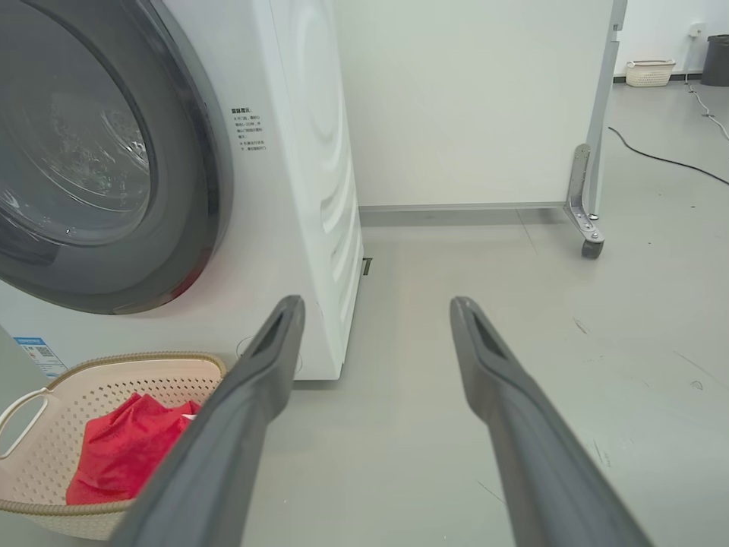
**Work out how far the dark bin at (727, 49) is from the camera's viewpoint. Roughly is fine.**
about 2.20 metres

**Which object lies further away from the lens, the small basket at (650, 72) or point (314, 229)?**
the small basket at (650, 72)

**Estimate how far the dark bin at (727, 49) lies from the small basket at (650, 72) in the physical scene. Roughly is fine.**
about 0.41 metres

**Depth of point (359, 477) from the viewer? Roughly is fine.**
about 0.50 metres

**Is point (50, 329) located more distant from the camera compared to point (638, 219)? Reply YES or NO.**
NO

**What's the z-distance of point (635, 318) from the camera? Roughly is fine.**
about 0.71 metres

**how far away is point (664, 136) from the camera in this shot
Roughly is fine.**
about 1.59 metres

